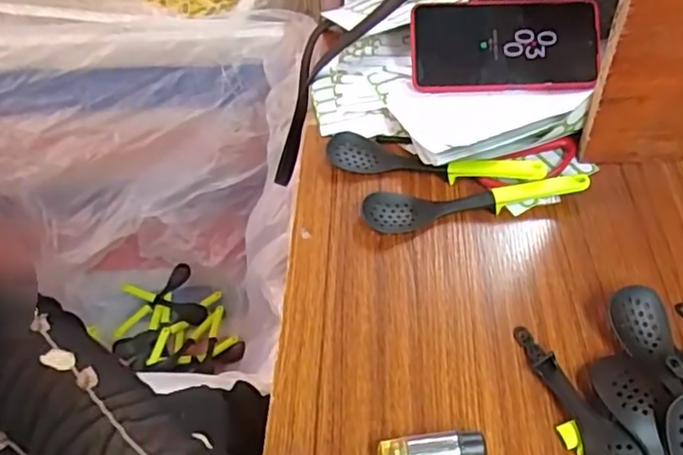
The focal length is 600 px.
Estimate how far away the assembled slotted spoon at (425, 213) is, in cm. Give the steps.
Opposite edges: (360, 211), (587, 189)
Actual size parallel to the image plane: about 17.8 cm
Apparent size = sqrt((587 - 360)^2 + (211 - 189)^2) = 228 px
Distance from the camera = focal length * actual size / apparent size = 600 * 17.8 / 228 = 46.8 cm
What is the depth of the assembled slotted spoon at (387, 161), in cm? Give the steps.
Opposite edges: (325, 147), (543, 178)
Actual size parallel to the image plane: about 18.1 cm
Apparent size = sqrt((543 - 325)^2 + (178 - 147)^2) = 220 px
Distance from the camera = focal length * actual size / apparent size = 600 * 18.1 / 220 = 49.4 cm
